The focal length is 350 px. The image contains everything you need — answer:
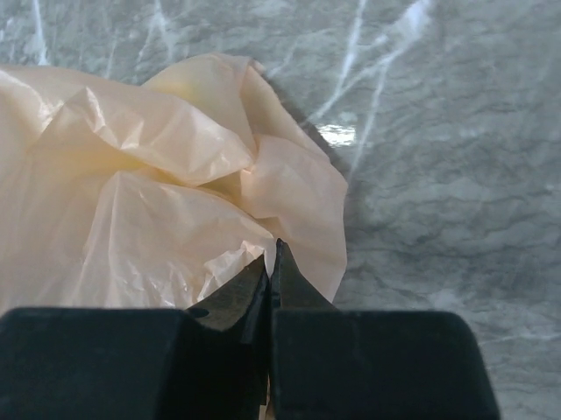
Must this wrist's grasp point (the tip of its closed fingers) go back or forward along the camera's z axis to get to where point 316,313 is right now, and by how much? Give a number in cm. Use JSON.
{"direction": "back", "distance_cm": 11.5}

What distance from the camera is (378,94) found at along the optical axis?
0.174m

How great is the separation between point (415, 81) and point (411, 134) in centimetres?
2.5

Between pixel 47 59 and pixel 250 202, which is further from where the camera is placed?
pixel 47 59

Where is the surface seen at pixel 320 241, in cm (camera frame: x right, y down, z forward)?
(1.8, 1.8, 18.7)

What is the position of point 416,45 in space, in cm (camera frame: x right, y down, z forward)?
(6.2, -7.9, 16.4)

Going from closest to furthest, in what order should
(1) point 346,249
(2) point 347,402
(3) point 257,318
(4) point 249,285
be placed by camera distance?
1. (2) point 347,402
2. (3) point 257,318
3. (4) point 249,285
4. (1) point 346,249

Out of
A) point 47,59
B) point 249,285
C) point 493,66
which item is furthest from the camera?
point 47,59

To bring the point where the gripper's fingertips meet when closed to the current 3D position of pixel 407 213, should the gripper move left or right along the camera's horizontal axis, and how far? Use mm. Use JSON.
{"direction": "right", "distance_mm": 67}

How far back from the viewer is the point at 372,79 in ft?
0.571

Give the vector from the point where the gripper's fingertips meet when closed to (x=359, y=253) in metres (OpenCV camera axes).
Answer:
(0.045, 0.006, 0.040)

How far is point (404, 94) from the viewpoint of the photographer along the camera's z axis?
17.0 cm

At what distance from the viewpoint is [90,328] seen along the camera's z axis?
33 mm

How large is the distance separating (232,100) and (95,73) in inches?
4.87

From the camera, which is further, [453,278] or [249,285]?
[453,278]

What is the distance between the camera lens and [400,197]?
0.177 meters

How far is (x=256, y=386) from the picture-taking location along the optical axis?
0.219ft

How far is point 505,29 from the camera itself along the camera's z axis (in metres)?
0.151

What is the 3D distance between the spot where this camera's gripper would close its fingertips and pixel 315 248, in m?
0.043

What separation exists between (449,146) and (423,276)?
0.067 metres

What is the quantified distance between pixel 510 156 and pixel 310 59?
109 mm

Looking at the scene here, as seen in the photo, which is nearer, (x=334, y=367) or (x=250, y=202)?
(x=334, y=367)

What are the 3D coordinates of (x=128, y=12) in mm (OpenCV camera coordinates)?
(-104, -128, 223)

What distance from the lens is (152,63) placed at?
0.222 m

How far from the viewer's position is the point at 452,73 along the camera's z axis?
0.527ft

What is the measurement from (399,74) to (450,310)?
12.2cm
